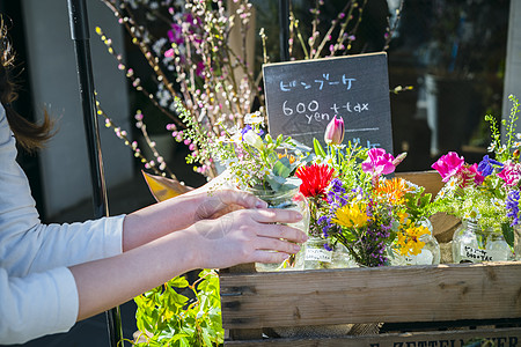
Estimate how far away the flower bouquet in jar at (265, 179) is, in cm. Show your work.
Edge pixels: (253, 113), (299, 270)
Actual size: about 34.2 cm
Size in pixels = sqrt((299 - 253)^2 + (270 - 113)^2) = 164 px
Focal length: about 530 px
Depth = focal length * actual size / size in pixels = 530 * 34.2 / 164 = 110.5 cm
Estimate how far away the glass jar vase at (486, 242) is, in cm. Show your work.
Edge pixels: (451, 247), (513, 247)
Actual size: about 13.5 cm
Size in pixels = 513 - 451 = 62 px
Depth = focal length * actual size / size in pixels = 530 * 13.5 / 62 = 115.4 cm
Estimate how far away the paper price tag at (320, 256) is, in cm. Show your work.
Edge pixels: (304, 253), (331, 256)
Actual size: about 5.9 cm
Size in pixels = sqrt((331 - 304)^2 + (256 - 253)^2) = 27 px
Depth = focal length * actual size / size in pixels = 530 * 5.9 / 27 = 115.8 cm
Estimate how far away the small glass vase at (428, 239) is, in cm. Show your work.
Edge pixels: (390, 250), (440, 250)
Actual size: about 11.2 cm
Size in pixels = 440 - 390 = 50 px
Depth = focal length * actual size / size in pixels = 530 * 11.2 / 50 = 118.7 cm
